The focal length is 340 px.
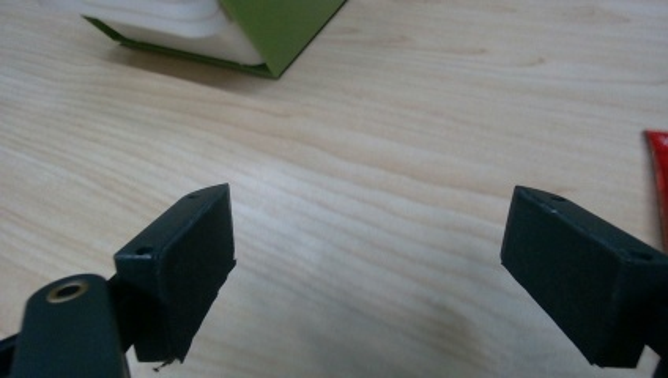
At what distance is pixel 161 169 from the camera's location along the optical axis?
170 millimetres

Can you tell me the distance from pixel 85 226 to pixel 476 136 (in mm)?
186

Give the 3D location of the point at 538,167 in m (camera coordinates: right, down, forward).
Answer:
(0.092, -0.009, 0.153)

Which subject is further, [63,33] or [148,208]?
[63,33]

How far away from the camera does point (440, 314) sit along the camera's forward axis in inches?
4.66

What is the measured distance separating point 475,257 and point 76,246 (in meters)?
0.164

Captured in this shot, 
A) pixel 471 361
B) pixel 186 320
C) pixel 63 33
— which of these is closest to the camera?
pixel 186 320

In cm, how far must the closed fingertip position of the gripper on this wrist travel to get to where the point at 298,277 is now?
4.0

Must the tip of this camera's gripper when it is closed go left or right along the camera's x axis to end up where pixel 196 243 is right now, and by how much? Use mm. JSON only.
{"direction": "left", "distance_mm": 38}

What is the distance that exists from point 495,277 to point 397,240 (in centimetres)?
3.8

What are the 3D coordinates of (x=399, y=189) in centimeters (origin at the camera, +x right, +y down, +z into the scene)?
(2.9, 0.1, 15.2)

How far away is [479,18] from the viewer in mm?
237

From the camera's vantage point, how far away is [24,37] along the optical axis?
0.873ft

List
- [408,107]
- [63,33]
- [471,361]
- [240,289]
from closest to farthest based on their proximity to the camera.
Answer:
[471,361] → [240,289] → [408,107] → [63,33]

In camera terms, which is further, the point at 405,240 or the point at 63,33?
the point at 63,33

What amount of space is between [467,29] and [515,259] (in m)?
0.192

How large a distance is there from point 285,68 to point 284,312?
15.1cm

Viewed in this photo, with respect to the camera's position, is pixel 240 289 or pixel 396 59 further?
pixel 396 59

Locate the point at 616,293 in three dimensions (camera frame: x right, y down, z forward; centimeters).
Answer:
(5.2, 1.9, 6.2)

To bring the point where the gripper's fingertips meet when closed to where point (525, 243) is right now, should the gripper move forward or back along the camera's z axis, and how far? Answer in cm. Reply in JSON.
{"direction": "back", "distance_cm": 2.6}

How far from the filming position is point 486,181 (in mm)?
151

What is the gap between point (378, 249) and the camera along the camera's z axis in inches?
5.32

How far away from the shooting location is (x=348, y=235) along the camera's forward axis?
140mm

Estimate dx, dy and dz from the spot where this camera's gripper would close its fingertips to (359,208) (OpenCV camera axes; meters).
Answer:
(0.003, 0.002, 0.035)

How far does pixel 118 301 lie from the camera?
0.062 meters

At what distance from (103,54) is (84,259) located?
17.1cm

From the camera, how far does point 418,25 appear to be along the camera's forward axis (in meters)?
0.236
